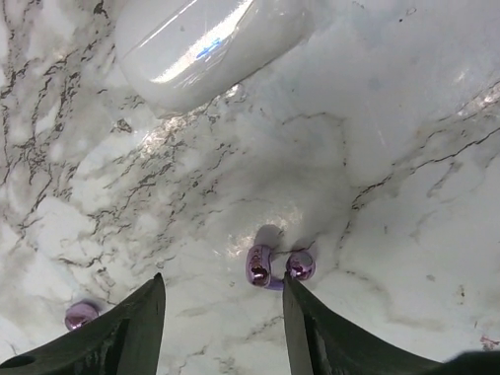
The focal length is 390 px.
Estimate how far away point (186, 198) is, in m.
0.172
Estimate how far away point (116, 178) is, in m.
0.177
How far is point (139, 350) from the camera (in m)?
0.111
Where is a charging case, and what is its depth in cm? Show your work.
Pixel: (182, 53)
Edge pixels: (116, 56), (278, 56)
Span in the image = 278 - 116 = 162 px
Actual span ≈ 5.3 cm
Depth = focal length × actual span / span in the image = 390 × 5.3 / 162 = 12.8 cm
